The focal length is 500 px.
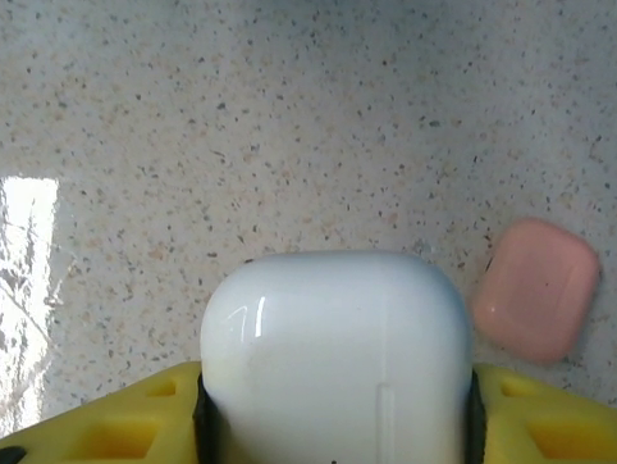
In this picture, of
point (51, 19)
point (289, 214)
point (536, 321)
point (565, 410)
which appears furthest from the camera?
point (51, 19)

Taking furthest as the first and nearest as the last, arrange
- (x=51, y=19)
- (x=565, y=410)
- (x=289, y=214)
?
(x=51, y=19)
(x=289, y=214)
(x=565, y=410)

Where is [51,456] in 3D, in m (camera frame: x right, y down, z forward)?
(-0.031, 0.027, 0.064)

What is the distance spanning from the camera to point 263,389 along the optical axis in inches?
3.01

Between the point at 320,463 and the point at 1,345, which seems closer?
the point at 320,463

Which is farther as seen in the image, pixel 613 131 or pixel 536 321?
pixel 613 131

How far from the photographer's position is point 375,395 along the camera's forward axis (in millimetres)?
74

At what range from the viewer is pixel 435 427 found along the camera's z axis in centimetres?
7.5

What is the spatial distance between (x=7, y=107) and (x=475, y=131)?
226 millimetres

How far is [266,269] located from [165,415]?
2.6 centimetres

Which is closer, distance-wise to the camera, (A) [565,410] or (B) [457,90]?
(A) [565,410]

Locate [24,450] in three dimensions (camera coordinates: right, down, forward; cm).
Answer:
(-3.5, 2.7, 6.5)

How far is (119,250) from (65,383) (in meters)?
0.057

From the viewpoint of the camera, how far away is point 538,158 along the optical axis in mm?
243

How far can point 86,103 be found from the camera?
9.46 inches

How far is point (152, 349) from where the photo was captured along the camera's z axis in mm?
214

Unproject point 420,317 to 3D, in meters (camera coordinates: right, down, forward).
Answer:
(0.017, 0.013, 0.074)

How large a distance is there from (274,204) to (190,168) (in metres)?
0.043

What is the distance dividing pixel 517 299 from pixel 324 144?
0.366 feet

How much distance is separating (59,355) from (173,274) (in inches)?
2.16

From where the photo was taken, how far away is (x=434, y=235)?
231 millimetres

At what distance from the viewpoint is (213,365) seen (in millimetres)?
79

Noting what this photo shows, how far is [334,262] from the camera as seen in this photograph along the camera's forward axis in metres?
0.081
